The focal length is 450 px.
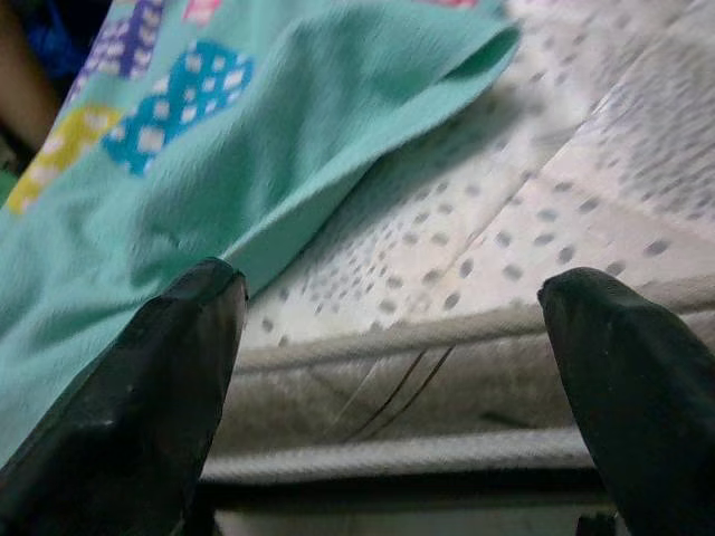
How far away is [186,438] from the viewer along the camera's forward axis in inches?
2.75

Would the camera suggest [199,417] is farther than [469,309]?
No

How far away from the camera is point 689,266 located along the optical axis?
0.547 ft

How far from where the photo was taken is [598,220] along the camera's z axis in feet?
0.625

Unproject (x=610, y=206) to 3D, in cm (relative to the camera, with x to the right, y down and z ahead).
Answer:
(10.6, -2.4, 19.2)

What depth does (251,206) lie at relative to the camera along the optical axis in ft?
0.786

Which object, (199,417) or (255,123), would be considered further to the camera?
(255,123)

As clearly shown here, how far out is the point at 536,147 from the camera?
0.222 meters

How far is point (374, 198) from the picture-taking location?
0.243 meters

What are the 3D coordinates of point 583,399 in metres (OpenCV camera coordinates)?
(0.043, 0.026, 0.086)

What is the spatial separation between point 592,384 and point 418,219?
0.496 feet

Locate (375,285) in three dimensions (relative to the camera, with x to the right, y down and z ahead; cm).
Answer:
(0.8, 1.1, 21.7)

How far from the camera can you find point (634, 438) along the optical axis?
7.0 centimetres

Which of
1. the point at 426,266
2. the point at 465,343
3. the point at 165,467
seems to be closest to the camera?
the point at 165,467

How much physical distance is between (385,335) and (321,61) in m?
0.145

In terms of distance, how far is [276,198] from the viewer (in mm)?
241

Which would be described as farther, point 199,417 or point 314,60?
point 314,60

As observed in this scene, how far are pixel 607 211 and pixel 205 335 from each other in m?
0.177

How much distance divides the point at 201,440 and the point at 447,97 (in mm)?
199

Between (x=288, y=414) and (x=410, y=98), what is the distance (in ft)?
0.586

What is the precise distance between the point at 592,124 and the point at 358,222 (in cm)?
12.4

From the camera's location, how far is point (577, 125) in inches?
8.68

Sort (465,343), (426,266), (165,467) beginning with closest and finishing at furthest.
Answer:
(165,467) < (465,343) < (426,266)
